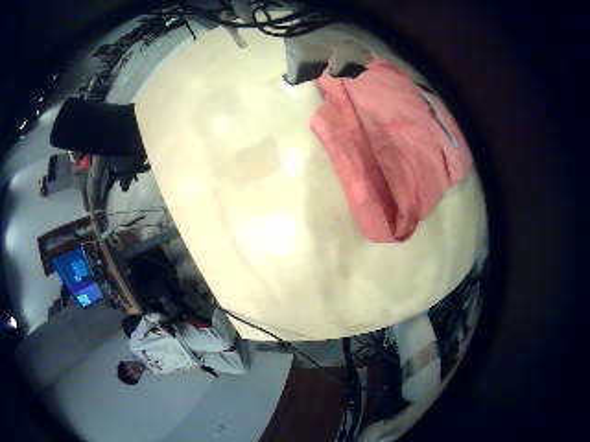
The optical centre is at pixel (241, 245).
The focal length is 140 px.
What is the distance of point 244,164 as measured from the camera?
17.8 cm

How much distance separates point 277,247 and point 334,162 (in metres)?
0.14

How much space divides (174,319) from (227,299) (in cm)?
96.5

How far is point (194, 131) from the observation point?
188 millimetres

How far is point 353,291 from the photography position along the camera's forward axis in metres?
0.17

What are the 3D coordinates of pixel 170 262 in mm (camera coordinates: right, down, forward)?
(-943, 233, 1710)

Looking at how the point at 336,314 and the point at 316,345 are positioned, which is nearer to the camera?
the point at 336,314

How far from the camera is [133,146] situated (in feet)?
1.62

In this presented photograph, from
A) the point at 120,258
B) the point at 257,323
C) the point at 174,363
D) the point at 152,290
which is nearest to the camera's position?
the point at 257,323

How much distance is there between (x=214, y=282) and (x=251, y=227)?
16.0cm

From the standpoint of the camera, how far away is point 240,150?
0.564ft

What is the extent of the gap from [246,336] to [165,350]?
3.621ft

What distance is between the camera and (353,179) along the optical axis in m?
0.12

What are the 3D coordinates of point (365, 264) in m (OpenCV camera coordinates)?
(0.174, 0.027, 0.149)

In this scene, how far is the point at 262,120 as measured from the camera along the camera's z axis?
0.468ft

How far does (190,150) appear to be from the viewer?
20.5 centimetres

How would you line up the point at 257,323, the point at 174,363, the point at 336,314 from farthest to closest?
the point at 174,363
the point at 257,323
the point at 336,314

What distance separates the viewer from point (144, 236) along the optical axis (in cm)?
176.3

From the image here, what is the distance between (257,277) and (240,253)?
0.171ft

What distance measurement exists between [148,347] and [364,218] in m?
1.56

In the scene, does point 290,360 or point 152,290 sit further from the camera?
point 152,290

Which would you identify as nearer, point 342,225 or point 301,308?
point 342,225

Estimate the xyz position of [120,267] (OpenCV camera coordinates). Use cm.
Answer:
(-75.0, 14.3, 67.9)
